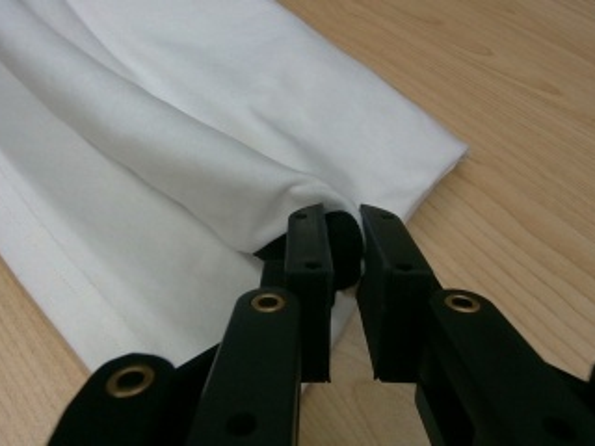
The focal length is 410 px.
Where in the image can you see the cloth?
(164, 140)

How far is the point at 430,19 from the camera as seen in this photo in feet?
0.93

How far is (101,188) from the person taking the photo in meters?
0.17

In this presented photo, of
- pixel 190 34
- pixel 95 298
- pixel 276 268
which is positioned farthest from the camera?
pixel 190 34

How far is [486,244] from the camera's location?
18.0 cm

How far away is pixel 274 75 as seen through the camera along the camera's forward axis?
0.21m

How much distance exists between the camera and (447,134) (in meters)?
0.20

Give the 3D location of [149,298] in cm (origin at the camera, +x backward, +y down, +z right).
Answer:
(-14.8, 2.8, -5.4)

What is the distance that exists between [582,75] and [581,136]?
0.06 metres

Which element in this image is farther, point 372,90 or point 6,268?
point 372,90

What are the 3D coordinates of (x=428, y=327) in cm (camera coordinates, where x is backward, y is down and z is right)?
(-7.2, 1.9, 2.3)

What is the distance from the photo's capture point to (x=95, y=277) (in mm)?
154

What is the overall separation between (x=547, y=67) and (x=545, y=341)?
0.20 meters

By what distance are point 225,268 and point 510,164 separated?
0.16 m

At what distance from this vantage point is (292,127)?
0.630ft

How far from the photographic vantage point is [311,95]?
203 millimetres

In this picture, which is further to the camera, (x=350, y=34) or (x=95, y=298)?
(x=350, y=34)

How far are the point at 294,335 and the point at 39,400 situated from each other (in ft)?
0.37
